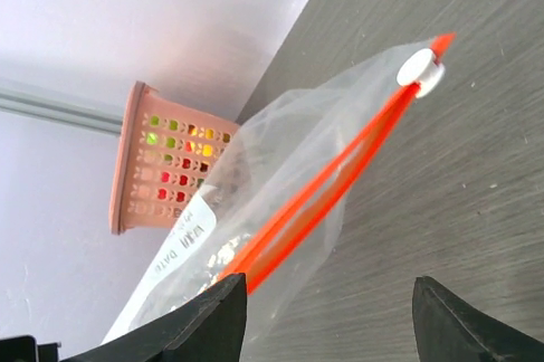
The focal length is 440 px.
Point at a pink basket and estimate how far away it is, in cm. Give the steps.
Location: (173, 143)
Endpoints: (132, 227), (185, 107)
Size in pixels = √((185 − 132)² + (227 − 107)²) = 131 px
Actual size ≈ 16.9 cm
Distance from the camera = focal length × actual size ÷ size in pixels = 440 × 16.9 ÷ 131 = 56.8 cm
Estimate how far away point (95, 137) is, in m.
0.83
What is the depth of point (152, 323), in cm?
10.1
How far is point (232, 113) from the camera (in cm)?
83.1
